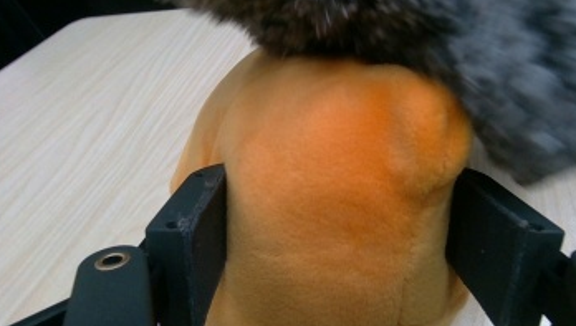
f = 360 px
Question: Taking depth into account, what's the distance between pixel [510, 151] and pixel [95, 52]?
Answer: 18.9 inches

Question: How far does pixel [515, 292] sit from pixel [48, 210]?
Answer: 11.2 inches

Question: closer one? pixel [515, 300] / pixel [95, 52]
Answer: pixel [515, 300]

Question: What distance is pixel [48, 210] from the camera at?
Answer: 10.1 inches

Question: Hey, which is nearer the camera, pixel [146, 17] or pixel [515, 292]?
Answer: pixel [515, 292]

Question: Camera distance of pixel [373, 161]?
Answer: 2.8 inches

